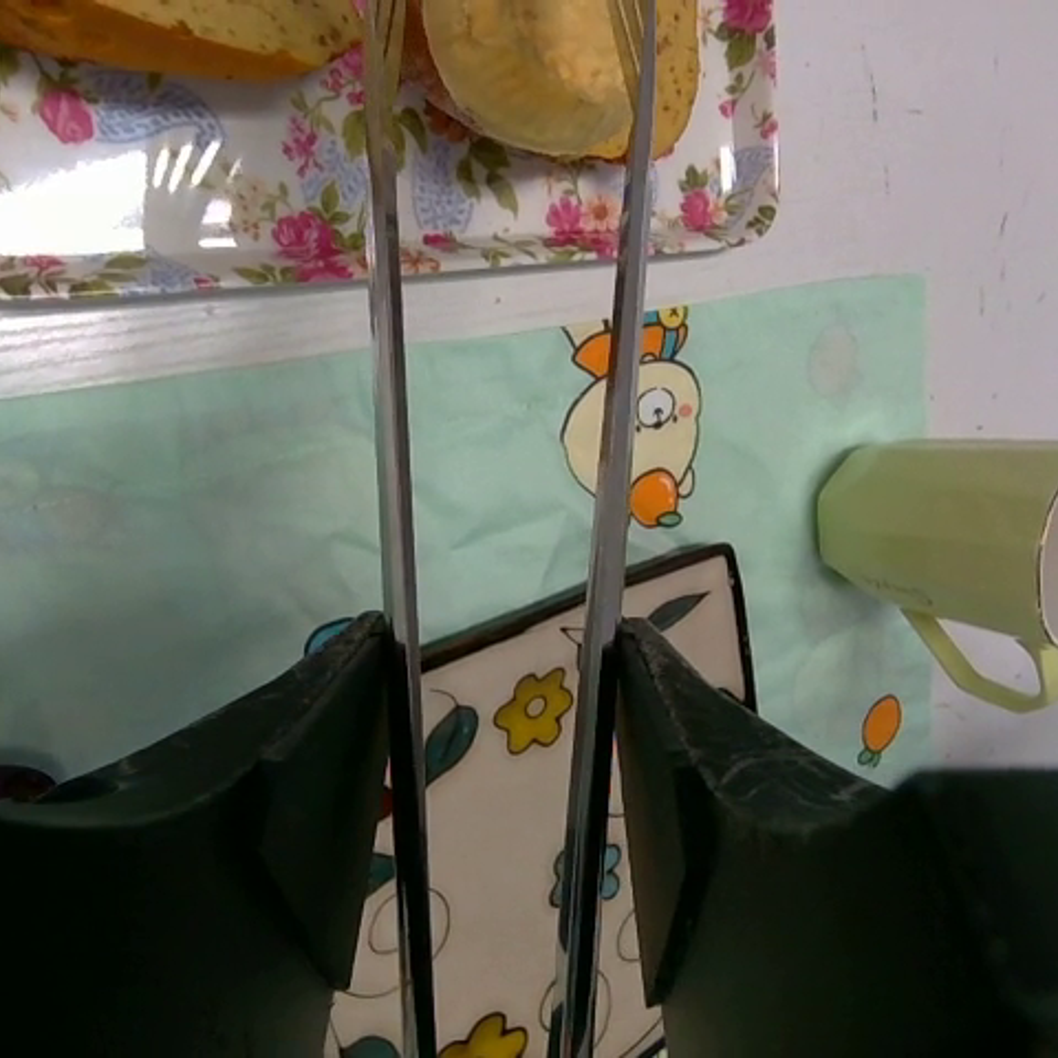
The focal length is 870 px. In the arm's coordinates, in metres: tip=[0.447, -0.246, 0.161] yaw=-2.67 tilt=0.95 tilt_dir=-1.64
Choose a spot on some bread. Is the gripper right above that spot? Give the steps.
Bread: at (206, 38)
Spot straight below the gripper: (250, 550)
Gap right in the image ≈ -0.021 m
Gap up in the image ≈ 0.125 m
Image right, in the arm's axes = (cos(yaw), sin(yaw)) = (cos(-2.67), sin(-2.67)) = (-0.891, -0.454)
Image up, in the arm's axes = (-sin(yaw), cos(yaw)) = (0.454, -0.891)
Move = gap right · image right + gap up · image up = -0.021 · (-0.891, -0.454) + 0.125 · (0.454, -0.891) = (0.075, -0.102) m
New position = tip + move = (0.447, -0.246) + (0.075, -0.102) = (0.522, -0.348) m
Distance to move = √(0.075² + (-0.102)²) = 0.127 m
Lined up (within 0.02 m)? 0.127 ≥ 0.02, so no
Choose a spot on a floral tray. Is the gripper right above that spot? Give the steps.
Floral tray: at (45, 177)
Spot straight below the gripper: (250, 550)
Gap right in the image ≈ -0.052 m
Gap up in the image ≈ 0.099 m
Image right, in the arm's axes = (cos(yaw), sin(yaw)) = (cos(-2.67), sin(-2.67)) = (-0.891, -0.454)
Image up, in the arm's axes = (-sin(yaw), cos(yaw)) = (0.454, -0.891)
Move = gap right · image right + gap up · image up = -0.052 · (-0.891, -0.454) + 0.099 · (0.454, -0.891) = (0.091, -0.065) m
New position = tip + move = (0.447, -0.246) + (0.091, -0.065) = (0.538, -0.311) m
Distance to move = √(0.091² + (-0.065)²) = 0.112 m
Lined up (within 0.02 m)? 0.112 ≥ 0.02, so no
